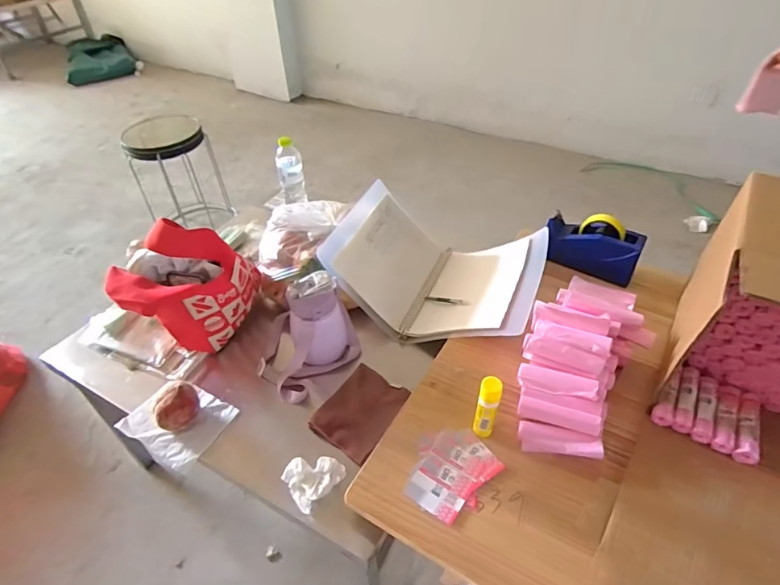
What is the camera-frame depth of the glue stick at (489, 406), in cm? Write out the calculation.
Edges: (493, 375), (481, 438)
True size parallel to the image plane ≈ 9.7 cm
Size in the image = √((493 − 481)² + (438 − 375)²) = 64 px
Focal length ≈ 470 px
Depth = focal length × true size ÷ size in the image = 470 × 9.7 ÷ 64 = 71.2 cm
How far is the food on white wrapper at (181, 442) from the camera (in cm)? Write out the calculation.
Edges: (214, 396), (155, 462)
True size parallel to the image plane ≈ 15.8 cm
Size in the image = √((214 − 155)² + (462 − 396)²) = 89 px
Depth = focal length × true size ÷ size in the image = 470 × 15.8 ÷ 89 = 83.4 cm
